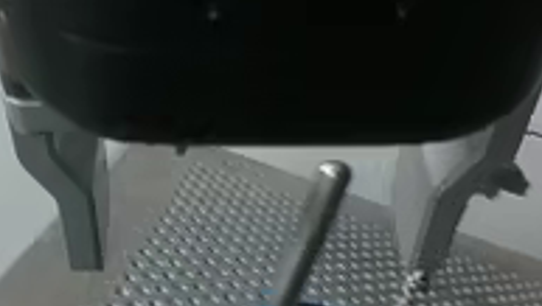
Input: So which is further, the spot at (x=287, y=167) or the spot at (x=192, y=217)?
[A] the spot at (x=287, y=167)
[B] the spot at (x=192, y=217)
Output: A
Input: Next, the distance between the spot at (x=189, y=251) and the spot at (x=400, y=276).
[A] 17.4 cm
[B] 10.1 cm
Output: A
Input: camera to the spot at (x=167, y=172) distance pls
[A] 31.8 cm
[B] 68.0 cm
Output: B
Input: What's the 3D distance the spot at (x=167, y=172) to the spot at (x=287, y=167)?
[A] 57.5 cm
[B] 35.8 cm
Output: A
